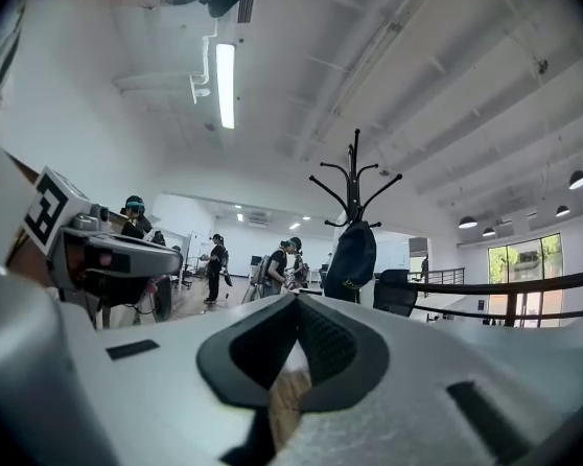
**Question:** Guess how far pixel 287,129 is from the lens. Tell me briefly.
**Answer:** From where the picture was taken, pixel 287,129 is about 2542 mm away.

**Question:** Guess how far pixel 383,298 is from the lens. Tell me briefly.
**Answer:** From where the picture was taken, pixel 383,298 is about 1473 mm away.

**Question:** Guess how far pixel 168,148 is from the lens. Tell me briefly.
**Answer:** From where the picture was taken, pixel 168,148 is about 2691 mm away.

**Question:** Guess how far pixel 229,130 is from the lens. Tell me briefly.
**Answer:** From where the picture was taken, pixel 229,130 is about 2483 mm away.

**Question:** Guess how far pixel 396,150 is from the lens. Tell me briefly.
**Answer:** From where the picture was taken, pixel 396,150 is about 2664 mm away.

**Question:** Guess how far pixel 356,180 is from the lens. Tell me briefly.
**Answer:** From where the picture was taken, pixel 356,180 is about 648 mm away.

